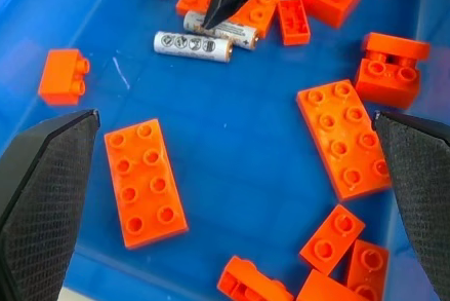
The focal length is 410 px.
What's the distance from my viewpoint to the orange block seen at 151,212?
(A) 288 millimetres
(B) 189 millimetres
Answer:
(B) 189 millimetres
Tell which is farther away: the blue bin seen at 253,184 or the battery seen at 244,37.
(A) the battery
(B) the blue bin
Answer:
(A) the battery
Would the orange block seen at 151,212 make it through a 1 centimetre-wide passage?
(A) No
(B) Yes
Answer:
(A) No
